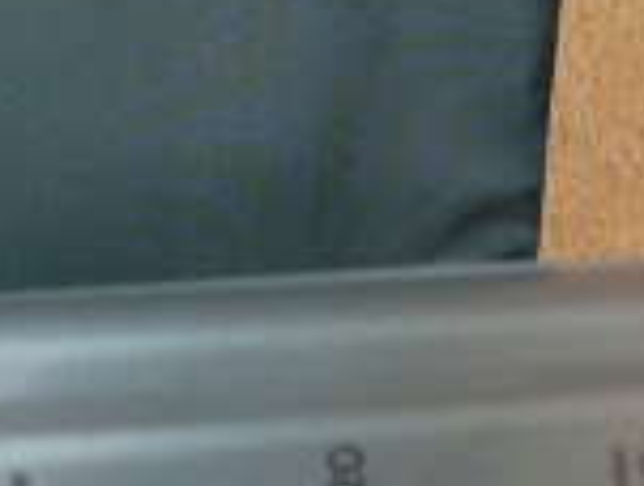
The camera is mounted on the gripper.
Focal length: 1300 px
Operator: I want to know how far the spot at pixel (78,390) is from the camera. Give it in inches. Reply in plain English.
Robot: It's about 3.7 inches away.
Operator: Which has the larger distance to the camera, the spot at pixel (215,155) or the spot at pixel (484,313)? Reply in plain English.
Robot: The spot at pixel (215,155) is further.
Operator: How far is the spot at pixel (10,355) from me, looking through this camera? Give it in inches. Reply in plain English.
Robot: I'd estimate 3.7 inches.
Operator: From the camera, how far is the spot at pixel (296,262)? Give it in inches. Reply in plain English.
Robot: The depth is 14.7 inches.
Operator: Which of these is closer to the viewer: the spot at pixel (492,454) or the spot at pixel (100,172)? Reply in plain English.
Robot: Closer: the spot at pixel (492,454)
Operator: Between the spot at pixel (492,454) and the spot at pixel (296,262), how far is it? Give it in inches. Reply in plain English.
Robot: 11.0 inches
